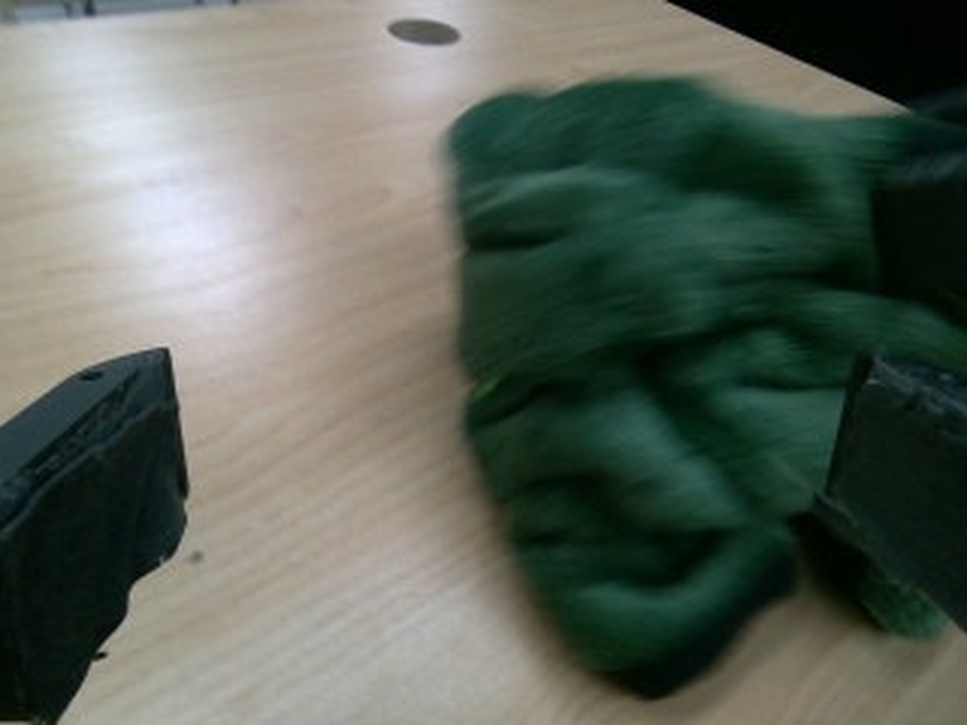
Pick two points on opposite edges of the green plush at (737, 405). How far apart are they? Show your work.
Physical size ~ 12.2 cm
Endpoints: (712, 91), (754, 612)
Size in pixels = sqrt((754 - 712)**2 + (612 - 91)**2) = 523 px
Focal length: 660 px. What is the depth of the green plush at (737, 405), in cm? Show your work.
Depth = focal length * physical size / size in pixels = 660 * 12.2 / 523 = 15.4 cm
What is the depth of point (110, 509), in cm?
7.0
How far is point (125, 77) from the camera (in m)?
0.350
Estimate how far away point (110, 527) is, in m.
0.070
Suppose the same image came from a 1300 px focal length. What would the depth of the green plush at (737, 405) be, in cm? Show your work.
Depth = focal length * physical size / size in pixels = 1300 * 12.2 / 523 = 30.3 cm
